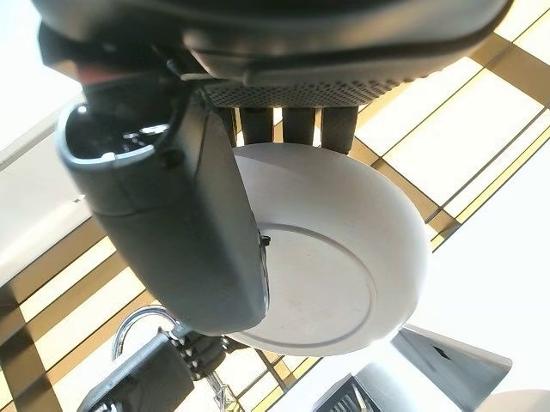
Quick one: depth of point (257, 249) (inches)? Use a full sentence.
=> The range from the camera to point (257, 249) is 3.6 inches.
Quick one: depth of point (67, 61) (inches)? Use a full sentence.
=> The range from the camera to point (67, 61) is 1.8 inches.
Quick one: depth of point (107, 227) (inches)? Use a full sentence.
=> The range from the camera to point (107, 227) is 2.4 inches.
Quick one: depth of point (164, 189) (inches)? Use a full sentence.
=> The range from the camera to point (164, 189) is 2.0 inches.
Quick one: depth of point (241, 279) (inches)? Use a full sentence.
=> The range from the camera to point (241, 279) is 3.2 inches.
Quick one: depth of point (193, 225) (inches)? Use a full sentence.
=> The range from the camera to point (193, 225) is 2.3 inches.
